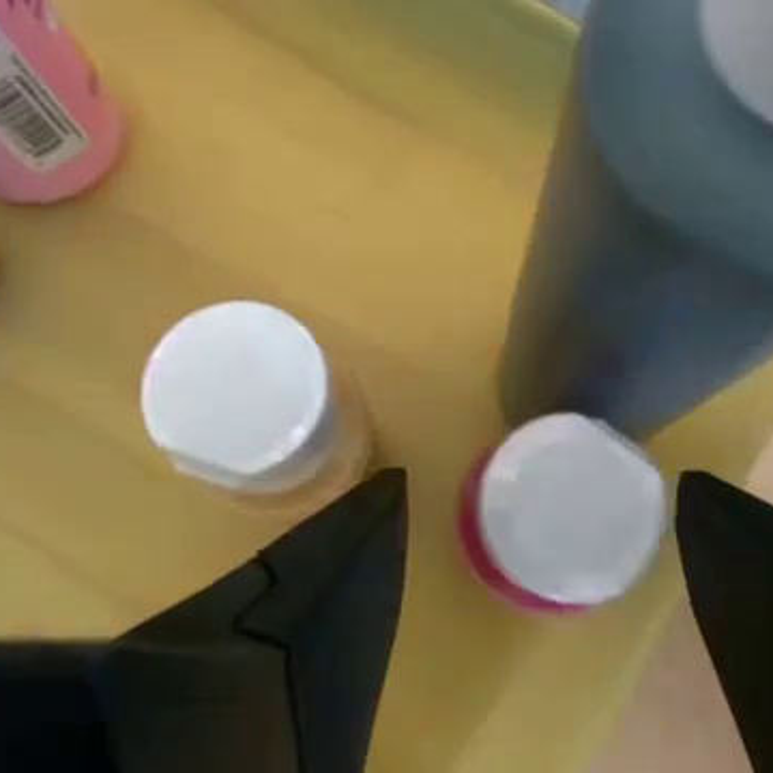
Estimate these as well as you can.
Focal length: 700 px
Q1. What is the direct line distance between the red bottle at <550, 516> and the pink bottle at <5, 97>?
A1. about 17.2 cm

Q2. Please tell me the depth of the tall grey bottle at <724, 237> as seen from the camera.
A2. about 7.2 cm

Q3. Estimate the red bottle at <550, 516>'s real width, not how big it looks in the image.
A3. about 2.7 cm

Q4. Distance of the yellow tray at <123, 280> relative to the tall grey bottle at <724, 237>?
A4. about 19.2 cm

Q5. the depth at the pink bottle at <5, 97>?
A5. about 17.1 cm

